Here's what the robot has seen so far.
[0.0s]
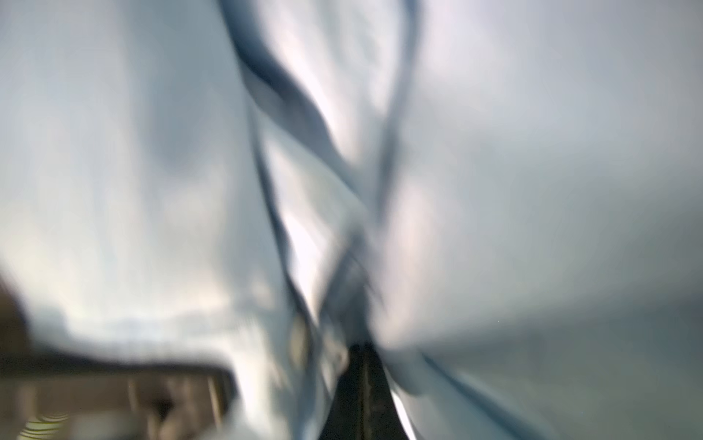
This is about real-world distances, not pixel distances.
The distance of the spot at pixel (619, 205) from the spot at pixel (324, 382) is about 0.098 meters.
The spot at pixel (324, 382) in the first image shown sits 0.091 meters from the camera.
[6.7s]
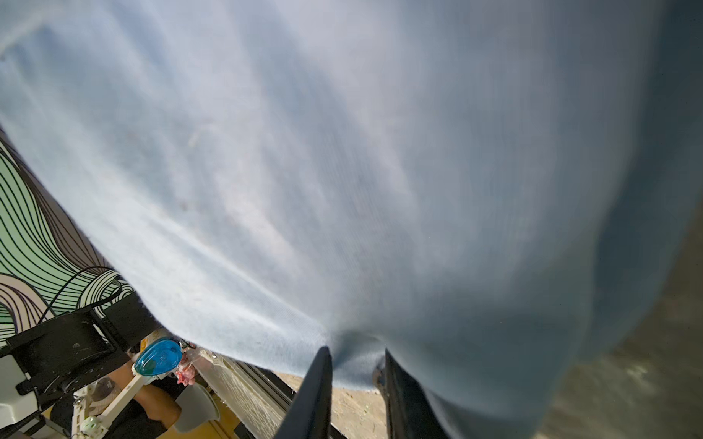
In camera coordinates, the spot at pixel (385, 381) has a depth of 0.094 meters.
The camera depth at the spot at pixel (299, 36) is 0.044 meters.
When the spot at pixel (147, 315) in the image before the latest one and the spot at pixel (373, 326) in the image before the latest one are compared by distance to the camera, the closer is the spot at pixel (147, 315) in the image before the latest one.
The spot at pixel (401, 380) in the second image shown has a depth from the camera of 0.076 meters.
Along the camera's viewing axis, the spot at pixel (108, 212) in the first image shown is 0.057 meters out.
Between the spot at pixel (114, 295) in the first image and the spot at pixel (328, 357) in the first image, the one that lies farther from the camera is the spot at pixel (328, 357) in the first image.
